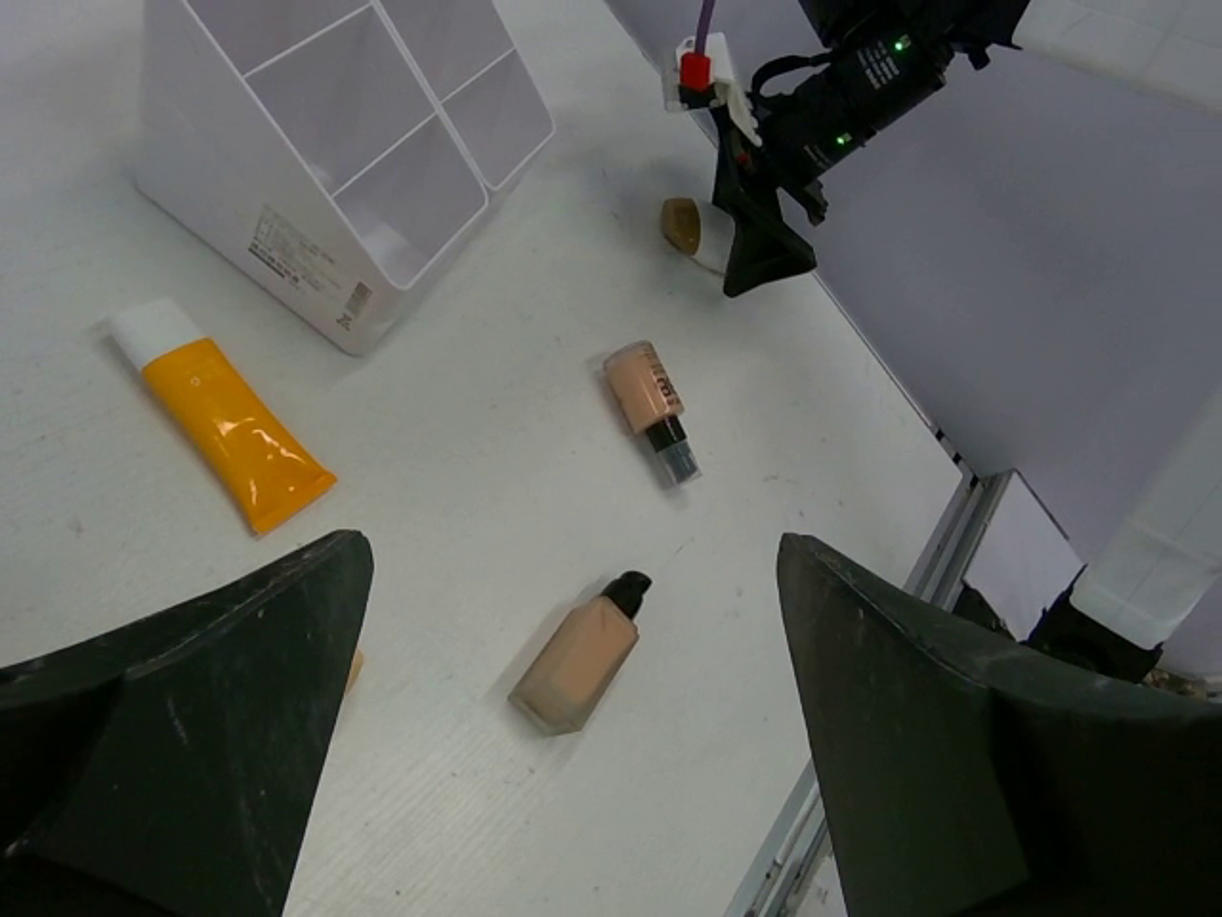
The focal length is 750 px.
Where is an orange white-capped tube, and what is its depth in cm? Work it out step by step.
Position in the image: (273, 478)
Edges: (147, 304), (299, 510)
Apparent span = √((299 - 147)² + (510 - 304)²) = 256 px
Actual span ≈ 11.9 cm
Depth = focal length × actual span / apparent span = 750 × 11.9 / 256 = 34.9 cm
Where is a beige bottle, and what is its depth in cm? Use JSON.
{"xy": [569, 677], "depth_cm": 37.2}
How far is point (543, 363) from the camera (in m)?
0.481
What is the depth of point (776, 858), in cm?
43.3
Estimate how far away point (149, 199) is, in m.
0.376
